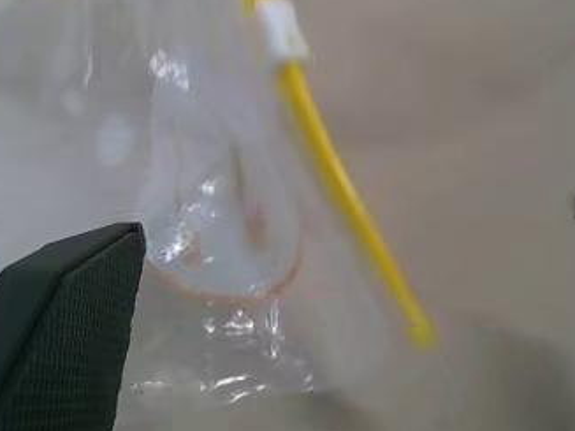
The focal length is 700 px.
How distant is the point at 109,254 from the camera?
9.2 cm

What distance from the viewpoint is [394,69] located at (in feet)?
0.52

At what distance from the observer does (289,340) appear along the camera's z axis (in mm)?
130

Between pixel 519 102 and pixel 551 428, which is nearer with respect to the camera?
pixel 551 428

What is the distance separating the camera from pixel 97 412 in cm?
8.4

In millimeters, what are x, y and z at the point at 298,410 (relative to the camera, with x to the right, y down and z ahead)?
(2, 34, 122)

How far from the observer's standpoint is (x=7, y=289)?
2.98 inches

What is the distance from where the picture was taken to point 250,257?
138 millimetres

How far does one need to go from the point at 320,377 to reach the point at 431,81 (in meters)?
0.07

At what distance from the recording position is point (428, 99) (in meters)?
0.15

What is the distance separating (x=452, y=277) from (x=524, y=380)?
0.073 ft

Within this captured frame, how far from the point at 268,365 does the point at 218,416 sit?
1.2cm

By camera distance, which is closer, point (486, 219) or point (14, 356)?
point (14, 356)

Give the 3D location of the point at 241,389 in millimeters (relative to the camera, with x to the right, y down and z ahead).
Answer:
(-8, 31, 127)

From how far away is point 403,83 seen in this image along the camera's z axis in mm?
156

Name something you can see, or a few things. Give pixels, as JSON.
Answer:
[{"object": "bag", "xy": [69, 64]}]

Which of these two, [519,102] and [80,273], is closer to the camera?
[80,273]

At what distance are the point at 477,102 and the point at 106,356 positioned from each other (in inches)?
3.78
